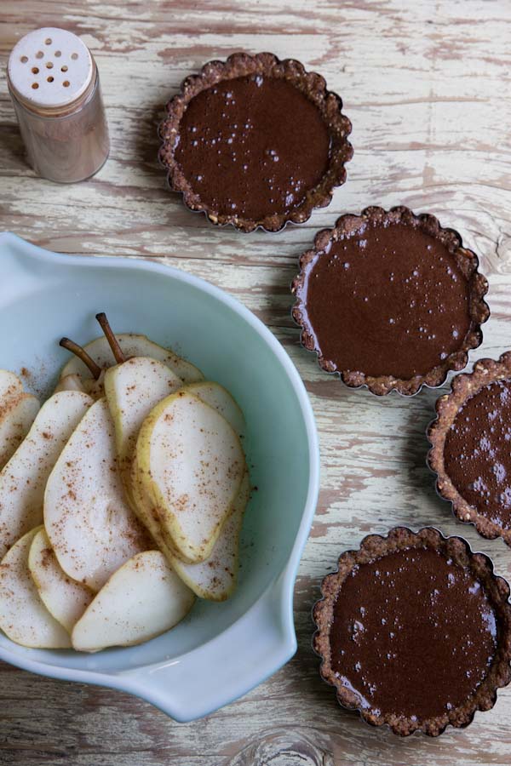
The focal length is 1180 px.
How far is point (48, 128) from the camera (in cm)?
60.7
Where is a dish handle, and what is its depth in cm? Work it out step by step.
Position in the image: (224, 660)
Edges: (156, 705), (292, 614)
Apparent size = sqrt((292 - 156)^2 + (705 - 614)^2) = 164 px
True size ≈ 7.8 cm
Distance = focal length * true size / apparent size = 1180 * 7.8 / 164 = 56.1 cm
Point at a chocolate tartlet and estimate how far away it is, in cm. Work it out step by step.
Position in the image: (390, 300)
Edges: (298, 275), (479, 326)
Apparent size = sqrt((479 - 298)^2 + (326 - 275)^2) = 188 px
True size ≈ 10.6 cm
Distance = focal length * true size / apparent size = 1180 * 10.6 / 188 = 66.5 cm
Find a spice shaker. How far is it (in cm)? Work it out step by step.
Position in the image: (58, 104)
Edges: (41, 29), (77, 180)
Apparent size = sqrt((77 - 41)^2 + (180 - 29)^2) = 155 px
True size ≈ 7.8 cm
Distance = focal length * true size / apparent size = 1180 * 7.8 / 155 = 59.4 cm
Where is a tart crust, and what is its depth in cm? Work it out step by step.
Position in the image: (462, 263)
Edges: (334, 227), (462, 368)
Apparent size = sqrt((462 - 334)^2 + (368 - 227)^2) = 190 px
True size ≈ 10.7 cm
Distance = focal length * true size / apparent size = 1180 * 10.7 / 190 = 66.5 cm
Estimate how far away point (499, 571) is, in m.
0.667
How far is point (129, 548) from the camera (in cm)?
59.1
